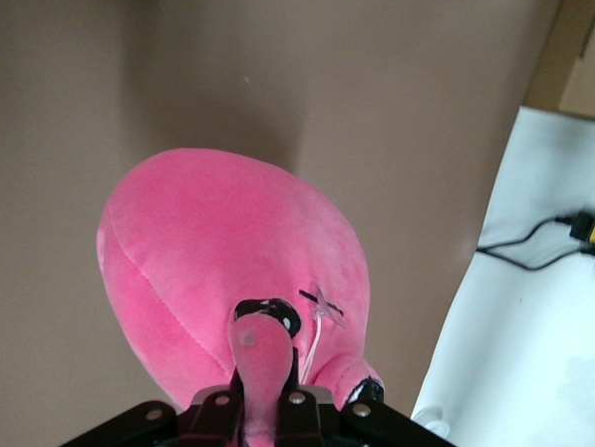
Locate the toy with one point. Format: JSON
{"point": [213, 247]}

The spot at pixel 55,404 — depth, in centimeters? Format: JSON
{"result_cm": 50.7}

